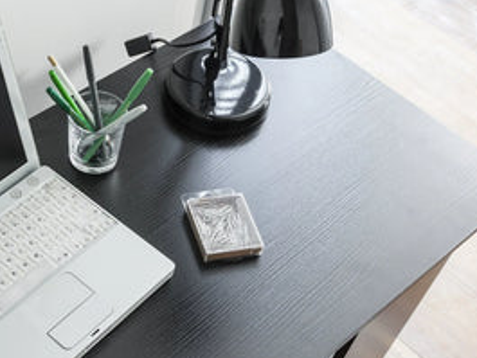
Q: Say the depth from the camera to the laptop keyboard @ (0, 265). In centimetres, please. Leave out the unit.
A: 148.3
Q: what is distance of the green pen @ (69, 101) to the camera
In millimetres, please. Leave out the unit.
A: 1557
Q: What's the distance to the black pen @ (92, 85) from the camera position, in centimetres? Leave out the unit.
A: 157.7
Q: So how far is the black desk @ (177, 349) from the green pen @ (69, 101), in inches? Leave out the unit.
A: 13.3
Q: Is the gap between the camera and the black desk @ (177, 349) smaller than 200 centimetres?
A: yep
